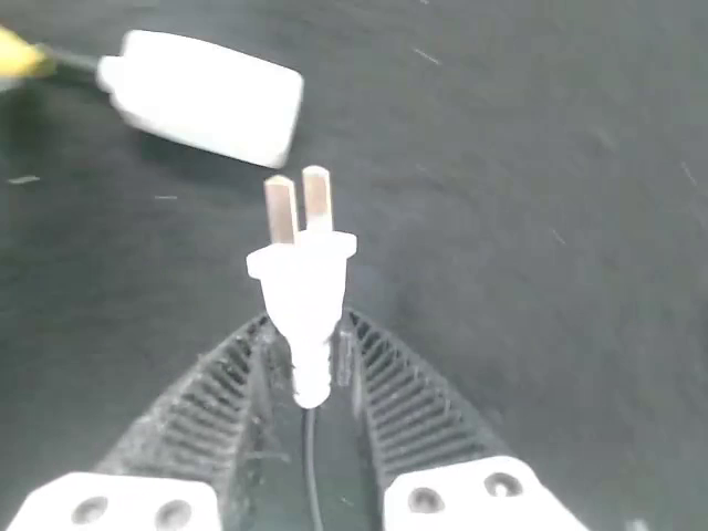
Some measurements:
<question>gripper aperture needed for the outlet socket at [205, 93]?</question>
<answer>3.3 cm</answer>
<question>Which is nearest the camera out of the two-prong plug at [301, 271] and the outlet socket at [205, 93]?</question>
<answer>the two-prong plug</answer>
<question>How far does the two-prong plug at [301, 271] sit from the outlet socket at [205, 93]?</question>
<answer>8.0 cm</answer>
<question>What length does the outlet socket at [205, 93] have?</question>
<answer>7.1 cm</answer>
